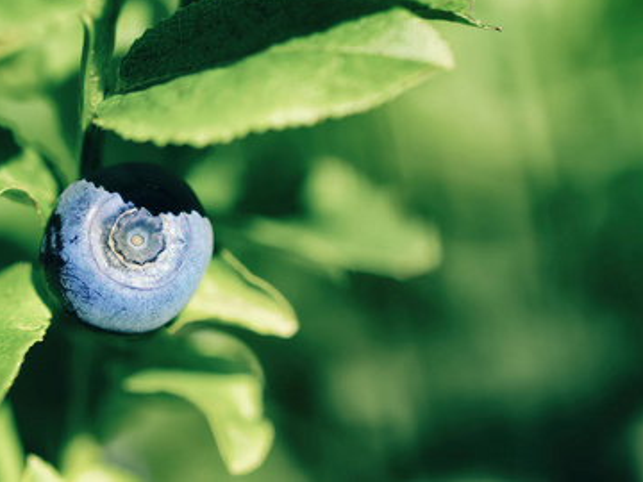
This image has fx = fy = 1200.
Work out how far the light green leaf at (286, 84) is from the camera's viewpoint.
Options: 30 mm | 10 mm | 17 mm | 52 mm
52 mm
How far off is the blueberry at (127, 249) from whoever took this picture?
Options: 62 mm | 39 mm | 25 mm
62 mm
Now find how far the light green leaf at (286, 84) is from the blueberry at (127, 249).
15 mm
Length of the straight line joining the surface at (324, 72) and the surface at (97, 309)?
18 mm
What's the camera's distance to the surface at (399, 229)?
Options: 89 mm | 184 mm
89 mm
Compute the depth of the surface at (97, 309) in camera coordinates.
Options: 62 mm | 128 mm
62 mm
Give me the depth of the surface at (8, 324).
Options: 157 mm | 61 mm | 98 mm
61 mm
How much distance separates the camera from the surface at (324, 72)?
Options: 31 mm | 53 mm
53 mm
